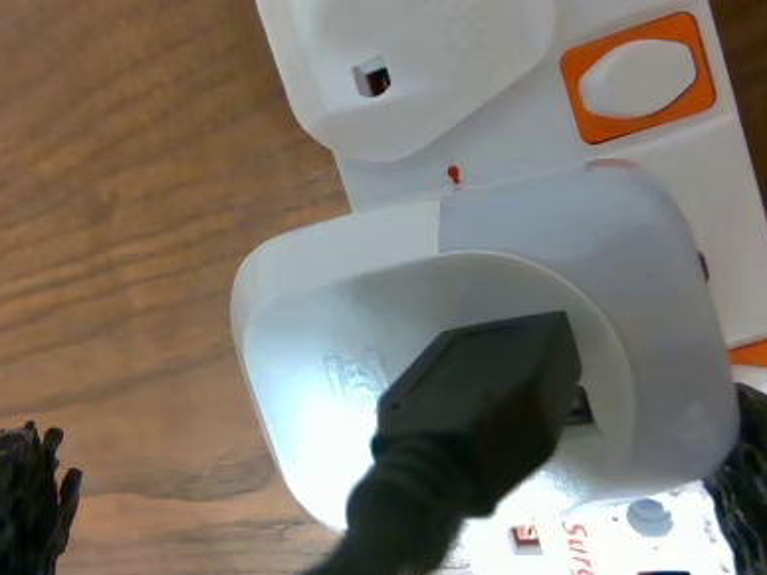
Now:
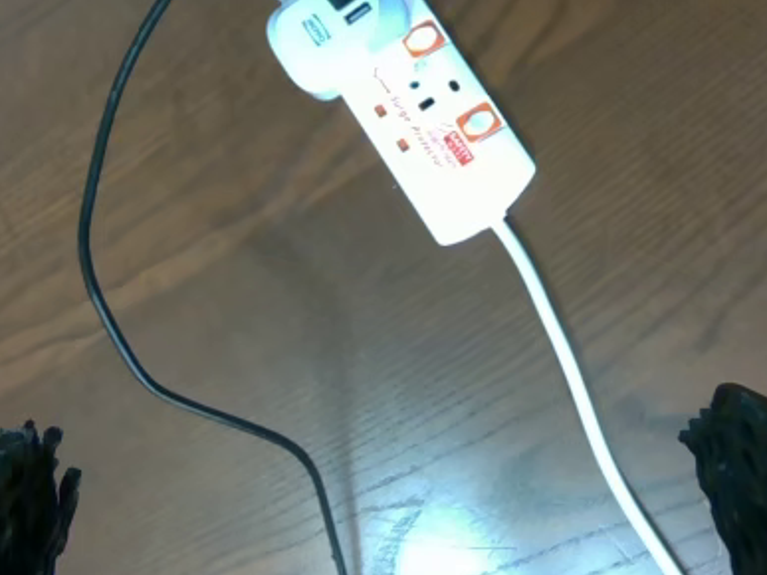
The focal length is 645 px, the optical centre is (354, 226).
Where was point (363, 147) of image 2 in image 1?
hidden
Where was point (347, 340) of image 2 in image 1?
out of view
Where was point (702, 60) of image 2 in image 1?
out of view
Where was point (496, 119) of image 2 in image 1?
out of view
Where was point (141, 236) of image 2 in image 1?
hidden
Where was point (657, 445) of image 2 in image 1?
out of view
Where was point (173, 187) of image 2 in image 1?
[70, 387]
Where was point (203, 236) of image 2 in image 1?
[111, 494]
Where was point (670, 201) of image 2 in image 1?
out of view
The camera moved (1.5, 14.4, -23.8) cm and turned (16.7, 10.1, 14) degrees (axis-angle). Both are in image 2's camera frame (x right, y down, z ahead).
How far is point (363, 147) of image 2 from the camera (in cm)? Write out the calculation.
Same point in image 1: hidden, so can't triangulate
Estimated depth ≈ 36.9 cm
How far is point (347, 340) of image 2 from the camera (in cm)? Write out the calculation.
Same point in image 1: out of view, so can't triangulate
Estimated depth ≈ 37.0 cm
